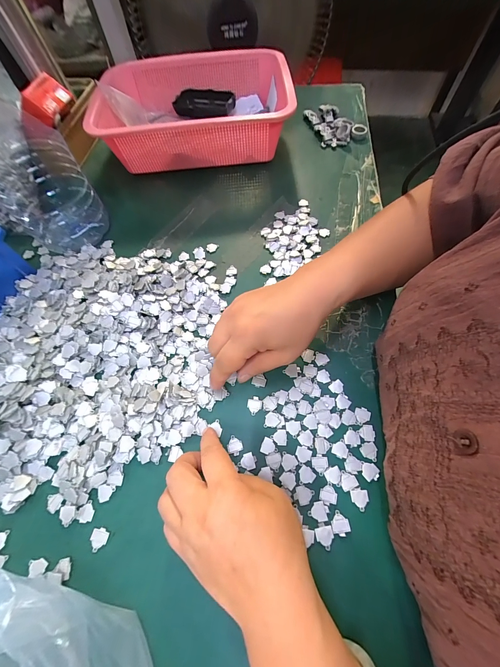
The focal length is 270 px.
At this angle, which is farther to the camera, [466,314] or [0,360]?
[0,360]

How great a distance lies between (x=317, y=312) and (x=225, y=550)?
0.581ft

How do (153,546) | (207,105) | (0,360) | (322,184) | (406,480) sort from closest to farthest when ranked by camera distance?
(406,480)
(153,546)
(0,360)
(322,184)
(207,105)

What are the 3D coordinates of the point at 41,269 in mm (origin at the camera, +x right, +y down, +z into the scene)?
(-276, -85, 351)

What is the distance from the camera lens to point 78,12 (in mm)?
1076

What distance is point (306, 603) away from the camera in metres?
0.15

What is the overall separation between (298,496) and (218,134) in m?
0.45

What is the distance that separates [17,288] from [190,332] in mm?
232

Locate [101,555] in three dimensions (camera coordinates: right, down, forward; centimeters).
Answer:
(-12.2, 18.2, 21.8)

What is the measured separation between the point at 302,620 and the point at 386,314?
0.27 metres

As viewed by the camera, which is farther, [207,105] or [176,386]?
[207,105]

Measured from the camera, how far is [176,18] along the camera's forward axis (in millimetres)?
490

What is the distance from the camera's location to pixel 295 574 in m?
0.16

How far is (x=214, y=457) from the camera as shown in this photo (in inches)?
7.96

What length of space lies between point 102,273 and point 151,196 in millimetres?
178

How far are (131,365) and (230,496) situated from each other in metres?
0.17

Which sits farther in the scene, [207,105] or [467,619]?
[207,105]

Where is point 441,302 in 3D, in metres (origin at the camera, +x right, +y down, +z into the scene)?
(0.132, -0.021, 0.183)

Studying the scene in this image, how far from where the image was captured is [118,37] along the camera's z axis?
0.43m

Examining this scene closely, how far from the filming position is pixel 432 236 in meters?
0.25

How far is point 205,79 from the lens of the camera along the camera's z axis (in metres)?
0.47

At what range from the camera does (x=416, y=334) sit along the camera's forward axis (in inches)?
7.80

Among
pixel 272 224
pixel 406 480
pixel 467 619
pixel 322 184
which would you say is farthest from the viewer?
pixel 322 184
